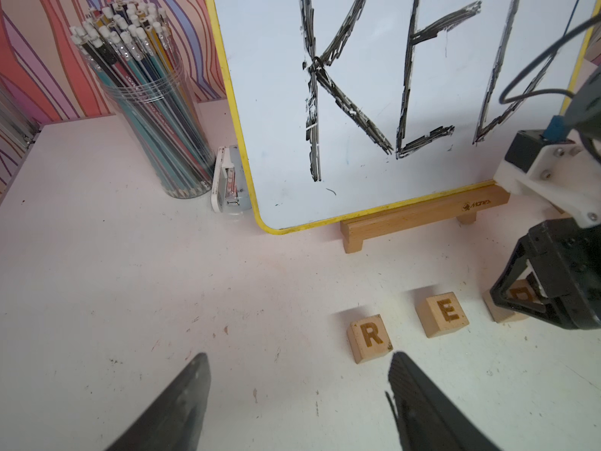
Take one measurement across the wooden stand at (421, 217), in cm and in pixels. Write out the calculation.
Actual size ~ 19.0 cm
Edges: (343, 237), (509, 197)
Size in the image = sqrt((509 - 343)**2 + (237 - 197)**2) = 171 px
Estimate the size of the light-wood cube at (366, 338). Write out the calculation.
Actual size ~ 3.4 cm
Edges: (350, 344), (387, 332)
Size in the image = sqrt((387 - 350)**2 + (344 - 332)**2) = 39 px
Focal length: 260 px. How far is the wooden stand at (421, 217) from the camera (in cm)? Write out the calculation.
Depth = focal length * actual size / size in the image = 260 * 19.0 / 171 = 28.9 cm
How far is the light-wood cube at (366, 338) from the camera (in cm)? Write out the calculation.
Depth = focal length * actual size / size in the image = 260 * 3.4 / 39 = 22.7 cm
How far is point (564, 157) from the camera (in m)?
0.20
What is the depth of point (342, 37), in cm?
19.6
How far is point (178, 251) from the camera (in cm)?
30.5
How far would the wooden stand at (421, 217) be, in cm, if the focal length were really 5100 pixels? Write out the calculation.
Depth = focal length * actual size / size in the image = 5100 * 19.0 / 171 = 566.7 cm
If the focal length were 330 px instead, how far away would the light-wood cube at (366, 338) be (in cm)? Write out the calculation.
Depth = focal length * actual size / size in the image = 330 * 3.4 / 39 = 28.8 cm
